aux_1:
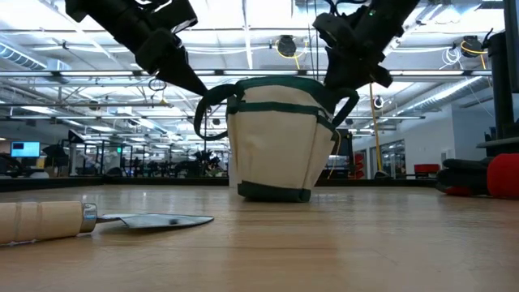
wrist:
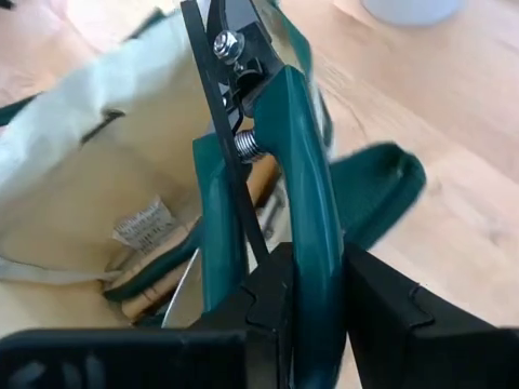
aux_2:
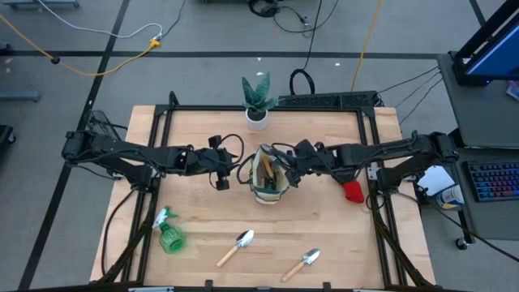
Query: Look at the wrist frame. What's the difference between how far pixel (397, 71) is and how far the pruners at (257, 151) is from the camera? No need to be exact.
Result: 18 centimeters
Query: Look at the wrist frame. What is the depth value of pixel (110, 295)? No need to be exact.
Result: 25 centimeters
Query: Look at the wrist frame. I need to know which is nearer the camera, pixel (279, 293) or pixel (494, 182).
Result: Pixel (279, 293)
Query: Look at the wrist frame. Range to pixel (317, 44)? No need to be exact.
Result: 31 centimeters
